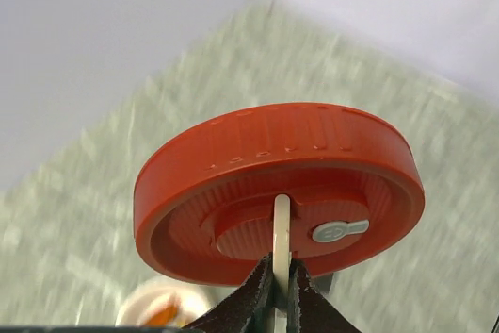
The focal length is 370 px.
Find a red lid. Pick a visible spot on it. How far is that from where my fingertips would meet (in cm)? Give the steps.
Where the fingertips would meet: pixel (285, 266), depth: about 14.9 cm
Red lid: pixel (299, 163), depth: about 10.3 cm
Ahead = object depth - fingertip depth = 10.3 - 14.9 = -4.6 cm
Right of the fingertips: about 0.6 cm
Down from the fingertips: about -3.4 cm
Straight-line distance = sqrt(ahead^2 + right^2 + down^2) = sqrt((-4.6)^2 + 0.6^2 + (-3.4)^2) = 5.8 cm
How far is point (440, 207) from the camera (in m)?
0.58
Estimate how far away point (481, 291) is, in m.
0.51
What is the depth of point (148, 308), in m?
0.46
